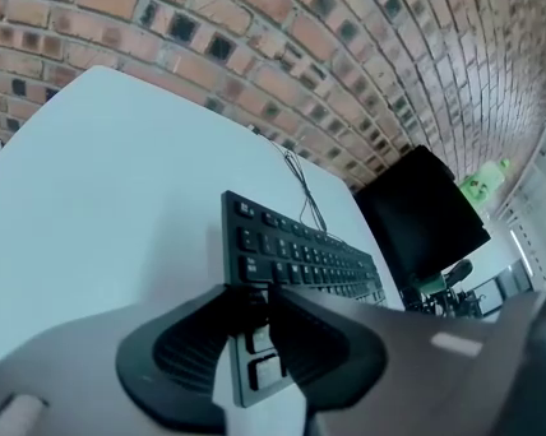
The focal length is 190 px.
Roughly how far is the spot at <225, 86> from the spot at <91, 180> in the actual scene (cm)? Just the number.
31.7
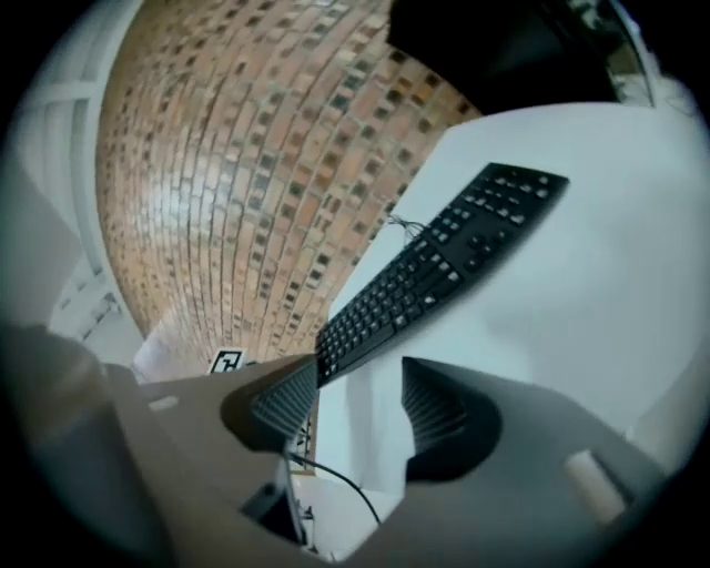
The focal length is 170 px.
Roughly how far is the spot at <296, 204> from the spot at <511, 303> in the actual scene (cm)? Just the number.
57.6
